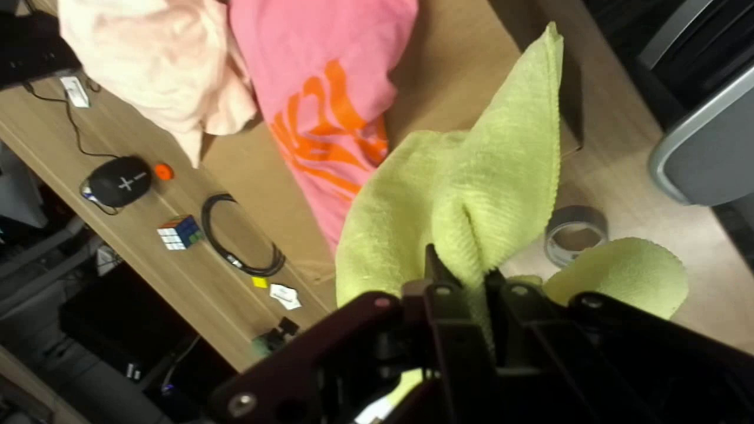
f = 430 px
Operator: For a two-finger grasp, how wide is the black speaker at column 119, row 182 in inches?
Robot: Approximately 3.9 in.
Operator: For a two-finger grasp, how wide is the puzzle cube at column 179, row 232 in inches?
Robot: Approximately 3.4 in.
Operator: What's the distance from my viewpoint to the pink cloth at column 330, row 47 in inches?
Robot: The depth is 13.6 in.
